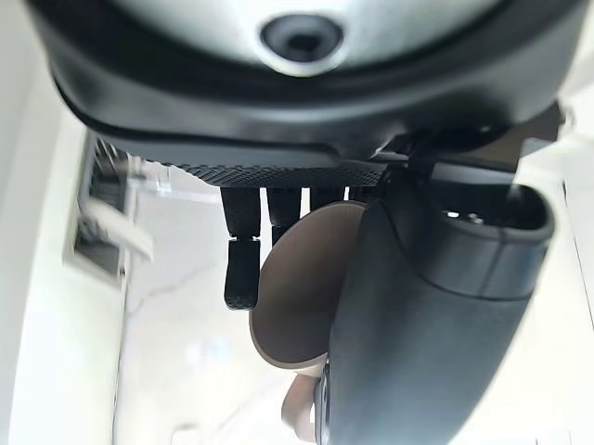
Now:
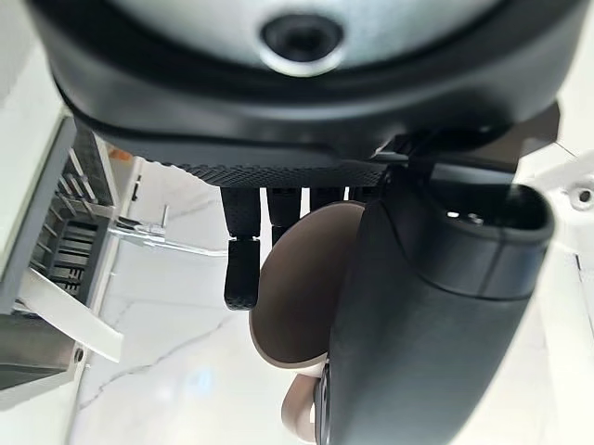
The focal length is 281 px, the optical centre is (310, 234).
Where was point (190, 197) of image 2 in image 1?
hidden
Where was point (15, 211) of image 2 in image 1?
[79, 129]
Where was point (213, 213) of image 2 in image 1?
hidden
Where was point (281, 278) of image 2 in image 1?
moved
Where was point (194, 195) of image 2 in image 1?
hidden
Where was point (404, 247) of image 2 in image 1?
on the gripper
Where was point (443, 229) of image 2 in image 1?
on the gripper
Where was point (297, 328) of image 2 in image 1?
moved
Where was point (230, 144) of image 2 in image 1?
on the gripper
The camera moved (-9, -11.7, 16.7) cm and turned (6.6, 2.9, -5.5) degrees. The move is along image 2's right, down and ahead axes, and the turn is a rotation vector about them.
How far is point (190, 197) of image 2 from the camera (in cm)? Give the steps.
Match in image 1: hidden, so can't triangulate
Depth: about 76.1 cm
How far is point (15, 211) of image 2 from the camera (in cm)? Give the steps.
Match in image 1: (79, 129)
Lens distortion: small
With the camera's turn undone = (79, 129) rotated by (-6.6, -2.9, 5.5) degrees = (74, 139)
Shift in y = 139 - 211 = -72 px
Pixels from centre = 139 - 234 = -95 px
Depth = (focal length * move down - pixels from centre * move ahead) / shift = (281 * (-11.7) - (-95) * 16.7) / (-72) = (-3287.7 - (-1586.5)) / (-72) = -1701.2 / (-72) = 23.6 cm
